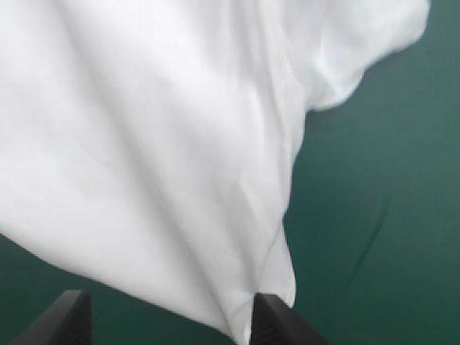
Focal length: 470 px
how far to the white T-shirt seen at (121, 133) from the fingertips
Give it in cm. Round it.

Roughly 10 centimetres

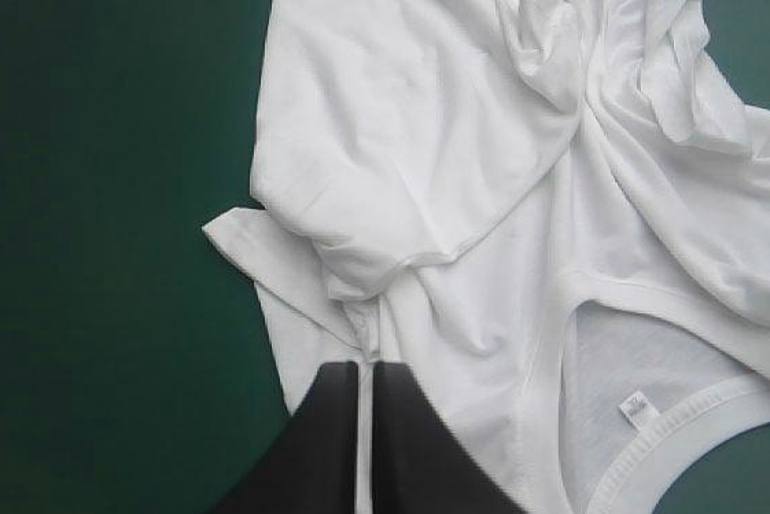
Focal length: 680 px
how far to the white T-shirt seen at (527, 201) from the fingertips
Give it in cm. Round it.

Roughly 34 centimetres

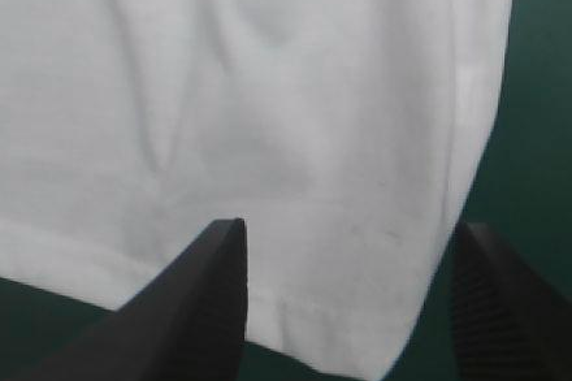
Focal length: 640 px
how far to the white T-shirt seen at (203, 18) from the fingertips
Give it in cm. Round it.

Roughly 12 centimetres

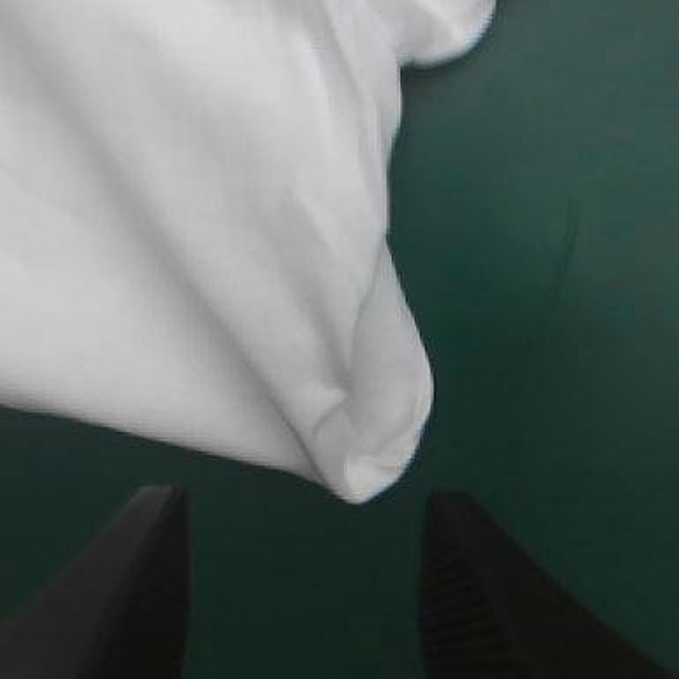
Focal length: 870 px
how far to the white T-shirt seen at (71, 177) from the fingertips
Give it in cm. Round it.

Roughly 13 centimetres

